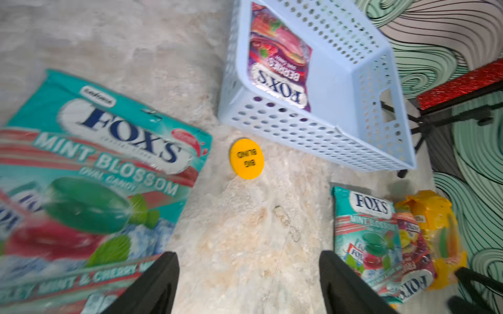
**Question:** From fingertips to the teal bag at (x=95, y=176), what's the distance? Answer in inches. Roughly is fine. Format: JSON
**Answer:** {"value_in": 5}

